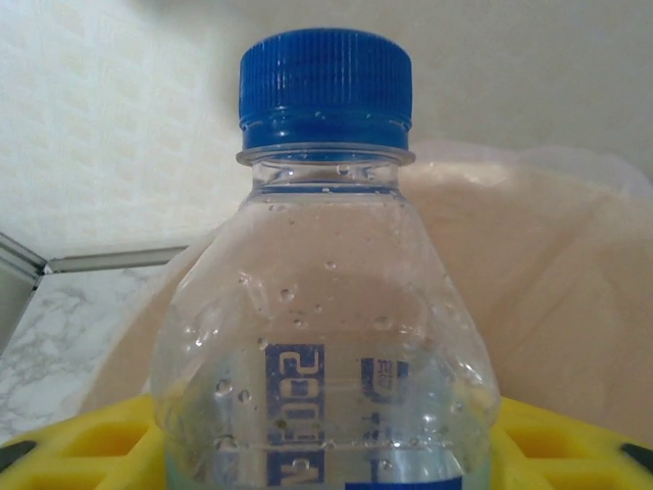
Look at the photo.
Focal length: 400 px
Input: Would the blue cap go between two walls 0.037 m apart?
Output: Yes.
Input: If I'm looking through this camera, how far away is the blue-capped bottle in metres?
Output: Maybe 0.062 m.
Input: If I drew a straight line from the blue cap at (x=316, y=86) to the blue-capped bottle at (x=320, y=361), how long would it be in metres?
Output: About 0.048 m, straight-line.
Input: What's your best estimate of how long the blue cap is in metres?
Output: It measures roughly 0.035 m.
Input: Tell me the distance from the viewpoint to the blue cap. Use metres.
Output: The depth is 0.072 m.
